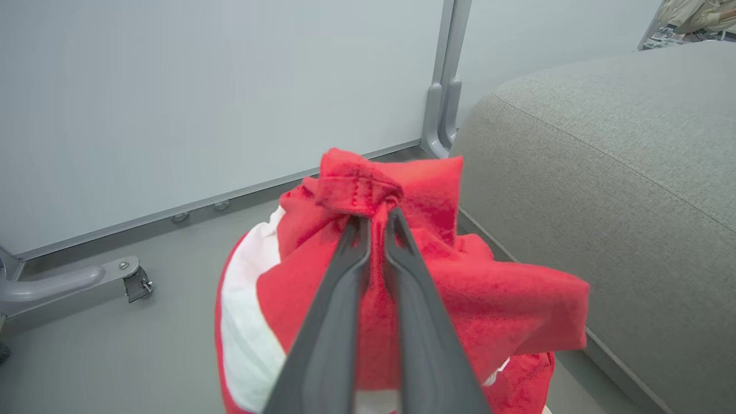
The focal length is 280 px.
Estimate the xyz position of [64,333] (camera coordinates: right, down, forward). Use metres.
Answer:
(-0.605, 0.228, 0.520)

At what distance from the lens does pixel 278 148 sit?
2.191ft

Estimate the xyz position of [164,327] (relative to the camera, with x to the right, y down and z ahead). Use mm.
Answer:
(-398, 212, 534)

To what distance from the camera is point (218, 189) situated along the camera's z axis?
2.199 feet

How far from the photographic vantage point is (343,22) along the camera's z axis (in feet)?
1.803

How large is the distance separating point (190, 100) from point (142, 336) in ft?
1.519

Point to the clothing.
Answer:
[397,190]

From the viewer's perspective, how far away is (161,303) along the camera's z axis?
569mm

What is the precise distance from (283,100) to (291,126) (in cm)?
6.3

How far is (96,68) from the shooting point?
0.431 metres

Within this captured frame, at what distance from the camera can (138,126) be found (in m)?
0.513

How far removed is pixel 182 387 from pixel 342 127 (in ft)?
2.053

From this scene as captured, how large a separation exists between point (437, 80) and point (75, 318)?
0.992 m

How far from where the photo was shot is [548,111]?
1.343 feet

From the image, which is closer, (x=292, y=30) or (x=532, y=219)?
(x=532, y=219)

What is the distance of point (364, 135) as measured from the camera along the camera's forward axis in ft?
2.465

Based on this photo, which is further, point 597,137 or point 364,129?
point 364,129

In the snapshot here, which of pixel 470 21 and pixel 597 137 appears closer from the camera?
pixel 597 137
